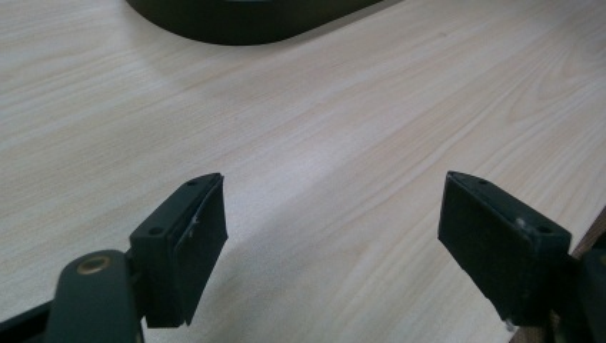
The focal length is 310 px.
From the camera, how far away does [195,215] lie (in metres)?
0.075

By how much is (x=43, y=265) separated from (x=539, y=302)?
0.160 m

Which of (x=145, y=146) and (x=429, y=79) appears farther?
(x=429, y=79)

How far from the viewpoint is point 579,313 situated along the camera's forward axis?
0.060 m

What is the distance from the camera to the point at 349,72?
7.66 inches

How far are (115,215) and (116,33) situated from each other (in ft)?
0.365

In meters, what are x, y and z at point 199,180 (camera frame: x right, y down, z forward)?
(-0.029, 0.003, 0.089)

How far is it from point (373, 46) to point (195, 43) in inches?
4.58

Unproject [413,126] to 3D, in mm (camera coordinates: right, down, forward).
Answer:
(66, -26, 182)

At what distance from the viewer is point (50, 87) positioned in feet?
0.503

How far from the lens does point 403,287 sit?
137 millimetres

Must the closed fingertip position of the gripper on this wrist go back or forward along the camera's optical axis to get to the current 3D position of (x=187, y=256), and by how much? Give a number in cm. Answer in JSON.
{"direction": "back", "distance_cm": 4.2}

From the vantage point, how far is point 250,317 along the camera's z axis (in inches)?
4.79

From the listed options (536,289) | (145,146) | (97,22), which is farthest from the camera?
(97,22)

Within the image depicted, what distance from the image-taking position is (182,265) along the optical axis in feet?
0.221

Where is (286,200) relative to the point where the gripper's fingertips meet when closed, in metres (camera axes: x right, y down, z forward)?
(-0.018, 0.007, 0.035)

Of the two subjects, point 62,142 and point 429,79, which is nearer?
point 62,142

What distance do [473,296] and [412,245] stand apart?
0.035 metres

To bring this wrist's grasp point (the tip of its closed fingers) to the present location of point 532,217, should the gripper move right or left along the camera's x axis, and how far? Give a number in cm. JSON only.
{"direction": "right", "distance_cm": 4.2}

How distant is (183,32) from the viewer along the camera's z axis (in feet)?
0.593

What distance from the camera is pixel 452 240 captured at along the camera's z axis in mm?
95

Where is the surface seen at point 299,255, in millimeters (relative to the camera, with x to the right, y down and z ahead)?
(-1, 37, 136)

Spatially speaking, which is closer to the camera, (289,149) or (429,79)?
(289,149)

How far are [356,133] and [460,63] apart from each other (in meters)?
0.109

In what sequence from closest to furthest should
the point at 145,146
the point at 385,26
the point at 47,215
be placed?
the point at 47,215 < the point at 145,146 < the point at 385,26

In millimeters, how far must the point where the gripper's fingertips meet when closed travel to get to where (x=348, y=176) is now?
48

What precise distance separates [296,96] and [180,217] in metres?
0.123
